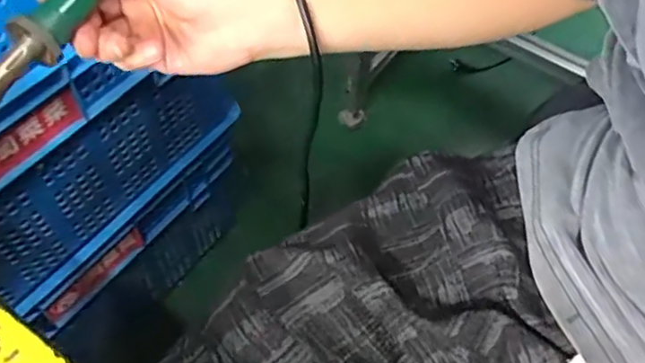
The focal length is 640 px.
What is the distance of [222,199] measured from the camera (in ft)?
3.614

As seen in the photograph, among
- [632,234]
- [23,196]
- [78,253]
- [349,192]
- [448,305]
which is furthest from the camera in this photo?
[349,192]

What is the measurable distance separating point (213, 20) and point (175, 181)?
515 millimetres

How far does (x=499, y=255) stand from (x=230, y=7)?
22.1 cm

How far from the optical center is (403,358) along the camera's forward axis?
391 mm

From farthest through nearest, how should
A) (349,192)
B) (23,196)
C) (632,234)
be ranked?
(349,192), (23,196), (632,234)

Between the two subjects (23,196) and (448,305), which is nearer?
(448,305)

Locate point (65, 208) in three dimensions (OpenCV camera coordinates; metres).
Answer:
(-0.291, 0.030, 0.723)

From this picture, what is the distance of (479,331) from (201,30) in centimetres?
24.2

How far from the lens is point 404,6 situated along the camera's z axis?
1.370ft

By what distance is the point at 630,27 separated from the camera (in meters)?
0.327

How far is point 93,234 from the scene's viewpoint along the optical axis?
2.594ft

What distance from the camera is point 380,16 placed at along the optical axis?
418 millimetres

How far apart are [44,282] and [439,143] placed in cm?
77.3

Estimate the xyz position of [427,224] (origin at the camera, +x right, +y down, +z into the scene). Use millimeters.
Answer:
(69, 28, 426)

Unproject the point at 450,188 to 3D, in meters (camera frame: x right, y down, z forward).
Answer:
(0.087, 0.004, 0.437)

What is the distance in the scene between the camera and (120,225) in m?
0.823

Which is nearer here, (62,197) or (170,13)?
(170,13)

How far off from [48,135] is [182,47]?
11.08 inches

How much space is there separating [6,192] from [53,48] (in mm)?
324

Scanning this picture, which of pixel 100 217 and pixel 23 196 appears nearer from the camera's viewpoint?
pixel 23 196

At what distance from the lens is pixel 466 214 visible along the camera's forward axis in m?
0.408

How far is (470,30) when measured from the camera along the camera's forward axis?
1.425 feet
